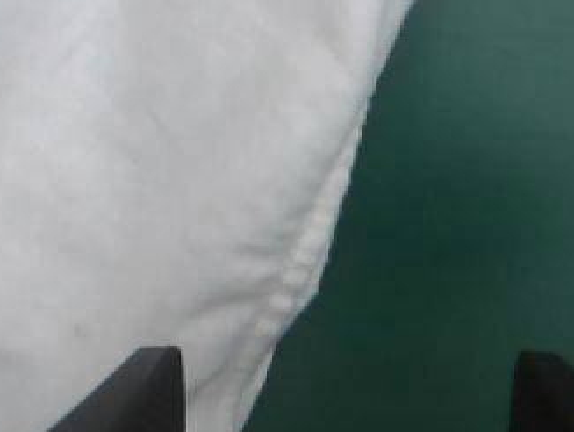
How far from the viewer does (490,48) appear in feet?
0.55

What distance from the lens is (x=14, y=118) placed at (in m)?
0.16

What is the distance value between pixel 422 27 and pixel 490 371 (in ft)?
0.24

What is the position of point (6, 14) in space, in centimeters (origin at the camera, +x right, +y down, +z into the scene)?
(-5.0, -3.6, 15.9)

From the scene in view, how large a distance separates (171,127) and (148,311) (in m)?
0.04

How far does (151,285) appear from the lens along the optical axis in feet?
0.54

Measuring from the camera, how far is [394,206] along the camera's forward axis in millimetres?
177

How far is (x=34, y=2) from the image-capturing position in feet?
0.53

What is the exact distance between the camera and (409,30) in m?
0.17

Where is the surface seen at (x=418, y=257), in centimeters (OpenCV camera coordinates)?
(2.7, 0.9, 17.9)

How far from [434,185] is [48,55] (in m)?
0.08

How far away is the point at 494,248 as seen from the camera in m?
0.18

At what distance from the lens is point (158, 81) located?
0.527ft

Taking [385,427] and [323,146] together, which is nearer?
[323,146]

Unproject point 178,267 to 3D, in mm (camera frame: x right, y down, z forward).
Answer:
(-20, 10, 164)

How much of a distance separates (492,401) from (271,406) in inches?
1.86

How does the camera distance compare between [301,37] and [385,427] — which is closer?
[301,37]

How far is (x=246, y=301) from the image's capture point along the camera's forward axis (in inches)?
6.54

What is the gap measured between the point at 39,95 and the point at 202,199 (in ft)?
0.12

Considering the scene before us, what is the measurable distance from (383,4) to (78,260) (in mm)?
75
